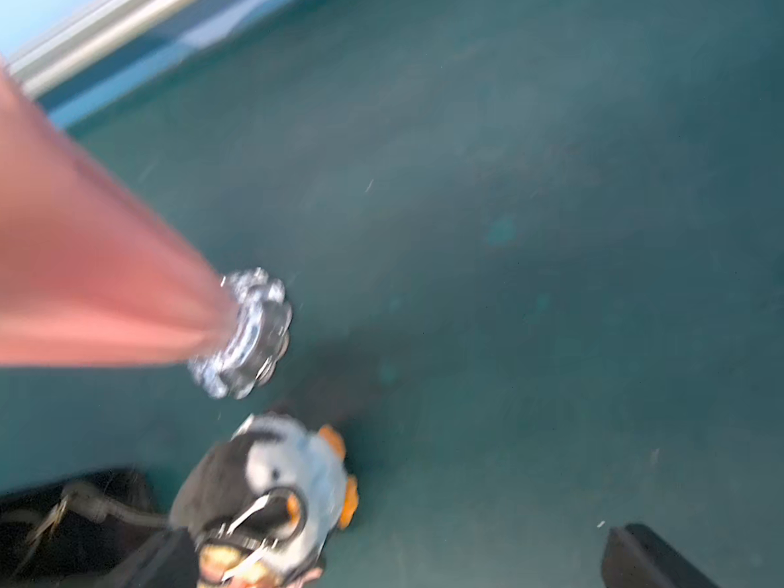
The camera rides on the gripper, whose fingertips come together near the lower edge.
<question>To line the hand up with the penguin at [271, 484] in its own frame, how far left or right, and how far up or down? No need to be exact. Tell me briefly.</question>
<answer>You'd move 6 cm to the left and 7 cm down.</answer>
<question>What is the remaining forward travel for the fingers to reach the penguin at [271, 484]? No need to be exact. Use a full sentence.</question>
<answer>Ignoring sideways offset, the penguin at [271, 484] is ahead of the fingertips along the gripper's axis by 9 cm.</answer>
